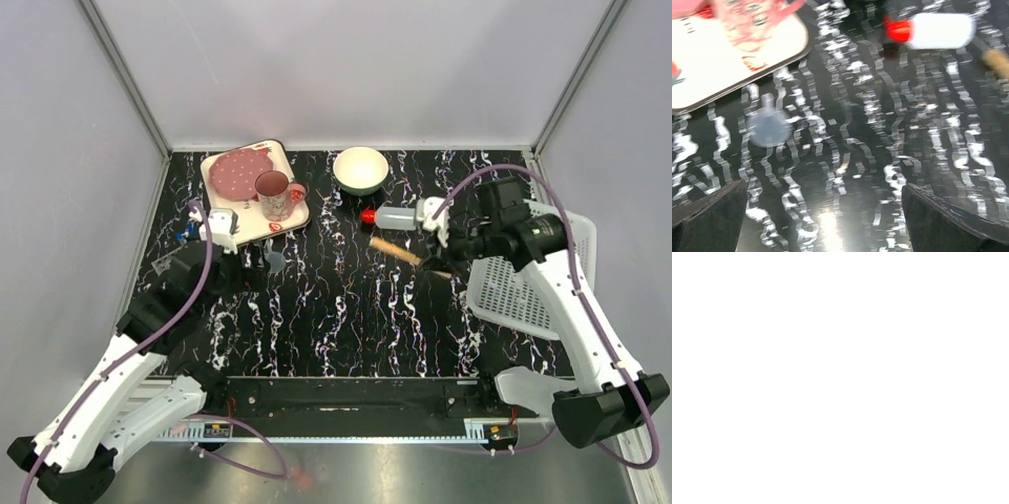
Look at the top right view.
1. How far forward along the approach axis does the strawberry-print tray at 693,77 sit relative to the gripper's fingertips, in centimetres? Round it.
The strawberry-print tray at 693,77: 26 centimetres.
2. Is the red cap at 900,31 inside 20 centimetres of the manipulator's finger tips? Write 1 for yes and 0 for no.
0
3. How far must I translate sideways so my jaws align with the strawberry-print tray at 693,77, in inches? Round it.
8 inches to the left.
